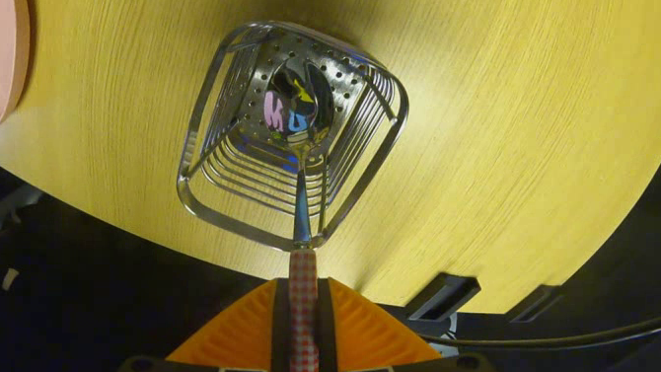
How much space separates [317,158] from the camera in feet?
0.725

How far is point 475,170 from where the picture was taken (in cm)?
22.6

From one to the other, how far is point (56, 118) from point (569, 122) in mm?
446

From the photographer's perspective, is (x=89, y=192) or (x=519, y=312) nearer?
(x=89, y=192)

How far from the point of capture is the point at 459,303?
0.979 ft

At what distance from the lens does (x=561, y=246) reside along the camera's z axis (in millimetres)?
273

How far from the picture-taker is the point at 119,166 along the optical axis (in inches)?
9.53

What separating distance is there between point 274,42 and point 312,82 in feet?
0.118

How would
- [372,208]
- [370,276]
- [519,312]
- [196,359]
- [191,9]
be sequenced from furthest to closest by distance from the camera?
[519,312] → [370,276] → [372,208] → [191,9] → [196,359]

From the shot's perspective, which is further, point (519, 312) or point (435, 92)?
point (519, 312)

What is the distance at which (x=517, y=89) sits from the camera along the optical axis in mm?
188

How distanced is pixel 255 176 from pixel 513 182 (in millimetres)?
204

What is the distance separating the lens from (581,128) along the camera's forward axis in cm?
19.8

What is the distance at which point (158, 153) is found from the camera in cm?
23.3

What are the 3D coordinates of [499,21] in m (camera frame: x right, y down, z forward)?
(0.113, -0.118, 0.163)

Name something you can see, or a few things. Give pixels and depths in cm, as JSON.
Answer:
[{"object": "round wooden table", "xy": [457, 87], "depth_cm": 19.3}]

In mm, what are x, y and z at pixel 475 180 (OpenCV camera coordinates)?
(111, -3, 231)

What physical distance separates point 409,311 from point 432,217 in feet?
0.444
